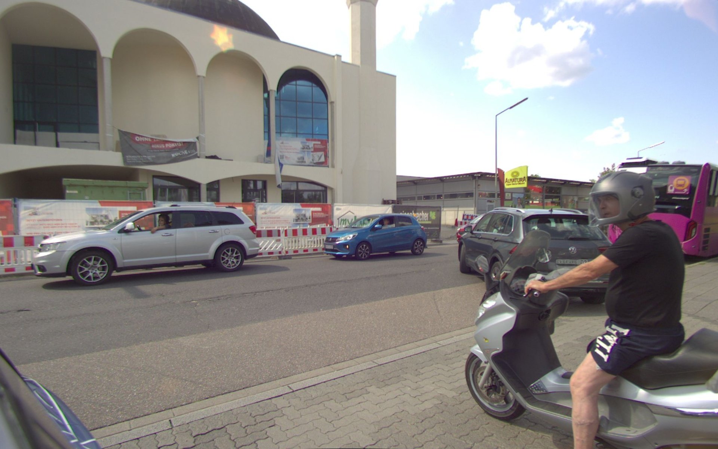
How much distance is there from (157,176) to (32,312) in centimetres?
1631

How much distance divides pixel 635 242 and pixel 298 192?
934 inches

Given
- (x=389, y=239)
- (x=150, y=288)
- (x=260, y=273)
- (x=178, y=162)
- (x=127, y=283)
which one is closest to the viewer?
(x=150, y=288)

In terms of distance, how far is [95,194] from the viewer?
1315 centimetres

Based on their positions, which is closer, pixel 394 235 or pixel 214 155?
pixel 394 235

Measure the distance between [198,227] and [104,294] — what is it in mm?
3833

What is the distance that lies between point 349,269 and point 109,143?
48.5 ft

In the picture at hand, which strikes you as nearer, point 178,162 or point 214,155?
point 178,162

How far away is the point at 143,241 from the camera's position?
832cm

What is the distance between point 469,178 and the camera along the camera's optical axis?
33.8 meters

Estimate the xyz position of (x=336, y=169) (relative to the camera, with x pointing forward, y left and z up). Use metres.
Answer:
(24.88, 1.15, 3.50)

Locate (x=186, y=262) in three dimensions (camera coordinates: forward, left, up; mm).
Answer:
(8799, 3949, -903)

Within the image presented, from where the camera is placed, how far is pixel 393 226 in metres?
12.9

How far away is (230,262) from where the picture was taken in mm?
9534

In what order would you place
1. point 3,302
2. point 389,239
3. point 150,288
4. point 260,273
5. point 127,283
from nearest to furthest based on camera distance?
point 3,302 → point 150,288 → point 127,283 → point 260,273 → point 389,239

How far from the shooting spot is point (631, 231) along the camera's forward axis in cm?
202

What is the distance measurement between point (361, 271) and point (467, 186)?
27049 millimetres

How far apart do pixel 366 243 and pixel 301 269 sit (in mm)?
2835

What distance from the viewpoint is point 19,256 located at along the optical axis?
415 inches

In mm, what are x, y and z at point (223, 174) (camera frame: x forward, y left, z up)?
(20900, 7293, 2634)

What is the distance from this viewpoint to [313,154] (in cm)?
2522

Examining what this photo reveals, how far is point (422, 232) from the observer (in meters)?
13.4

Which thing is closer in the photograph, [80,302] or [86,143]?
[80,302]
